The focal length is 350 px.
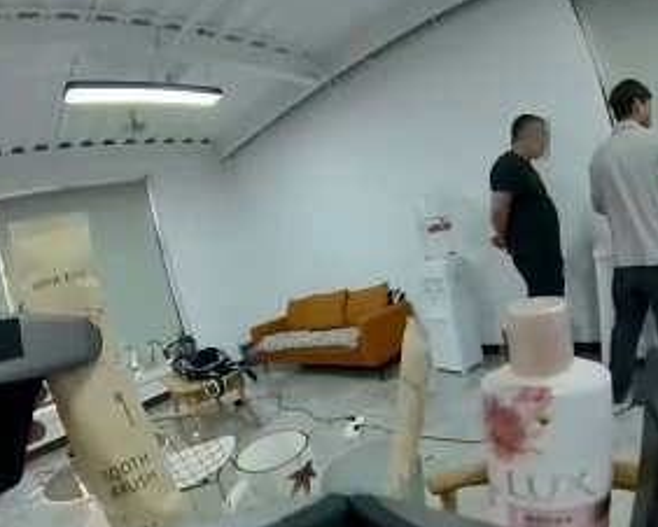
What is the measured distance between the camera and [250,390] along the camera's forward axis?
335.6 centimetres

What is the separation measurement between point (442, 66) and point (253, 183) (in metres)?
2.643

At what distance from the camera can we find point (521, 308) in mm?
153

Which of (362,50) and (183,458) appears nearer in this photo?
(183,458)

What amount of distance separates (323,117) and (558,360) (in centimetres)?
377.6

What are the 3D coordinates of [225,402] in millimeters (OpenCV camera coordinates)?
(-992, 1276, 3077)

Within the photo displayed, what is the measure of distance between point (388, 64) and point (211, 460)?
10.680 ft

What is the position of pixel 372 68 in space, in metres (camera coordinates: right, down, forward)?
(0.373, -1.807, 3.114)

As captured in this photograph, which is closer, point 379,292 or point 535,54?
point 535,54

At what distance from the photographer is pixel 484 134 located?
2537mm

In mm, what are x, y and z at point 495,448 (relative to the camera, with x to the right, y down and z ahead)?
(87, 95, 154)

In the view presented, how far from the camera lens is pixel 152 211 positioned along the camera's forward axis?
4183 millimetres

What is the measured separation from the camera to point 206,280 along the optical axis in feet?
14.652

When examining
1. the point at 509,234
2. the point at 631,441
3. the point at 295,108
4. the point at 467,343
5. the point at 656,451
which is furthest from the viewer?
the point at 295,108

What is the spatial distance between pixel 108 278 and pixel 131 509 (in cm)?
429.6

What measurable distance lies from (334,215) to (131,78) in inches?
88.89

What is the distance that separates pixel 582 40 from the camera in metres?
1.963

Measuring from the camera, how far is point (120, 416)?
176 millimetres

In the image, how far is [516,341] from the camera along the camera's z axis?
0.150 metres

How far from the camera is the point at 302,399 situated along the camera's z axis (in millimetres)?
2772

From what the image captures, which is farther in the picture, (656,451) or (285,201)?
(285,201)

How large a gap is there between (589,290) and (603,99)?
1336 mm

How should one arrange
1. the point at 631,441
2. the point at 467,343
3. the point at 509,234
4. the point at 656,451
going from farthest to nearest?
the point at 467,343 > the point at 509,234 > the point at 631,441 > the point at 656,451
